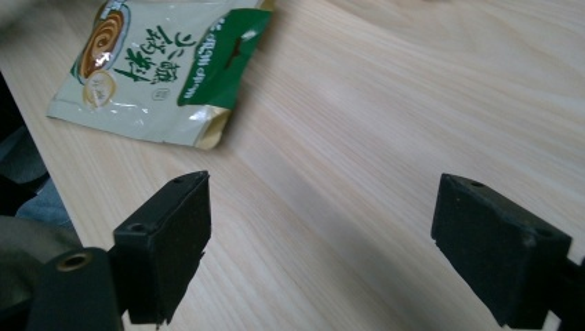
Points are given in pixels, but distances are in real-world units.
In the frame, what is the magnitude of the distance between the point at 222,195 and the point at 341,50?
11.2 centimetres

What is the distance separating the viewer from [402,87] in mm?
161

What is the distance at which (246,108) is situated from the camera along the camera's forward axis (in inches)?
7.35

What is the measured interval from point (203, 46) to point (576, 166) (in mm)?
211

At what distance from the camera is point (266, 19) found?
19.1 centimetres

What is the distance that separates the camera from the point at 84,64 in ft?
0.748

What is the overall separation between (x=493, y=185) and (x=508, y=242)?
7.5 cm

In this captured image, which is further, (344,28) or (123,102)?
(123,102)

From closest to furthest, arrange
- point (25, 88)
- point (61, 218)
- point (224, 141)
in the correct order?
point (224, 141) → point (25, 88) → point (61, 218)

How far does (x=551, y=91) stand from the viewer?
0.139 m

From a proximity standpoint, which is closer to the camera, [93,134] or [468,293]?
[468,293]

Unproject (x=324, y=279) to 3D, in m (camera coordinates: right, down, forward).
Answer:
(0.015, 0.052, 0.136)

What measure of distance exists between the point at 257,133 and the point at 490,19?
0.142m

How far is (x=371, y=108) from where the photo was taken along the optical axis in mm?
162

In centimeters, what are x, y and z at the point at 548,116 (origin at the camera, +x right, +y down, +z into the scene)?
(11.6, -2.2, 13.5)

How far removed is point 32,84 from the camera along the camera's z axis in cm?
26.7

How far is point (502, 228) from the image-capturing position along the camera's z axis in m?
0.069
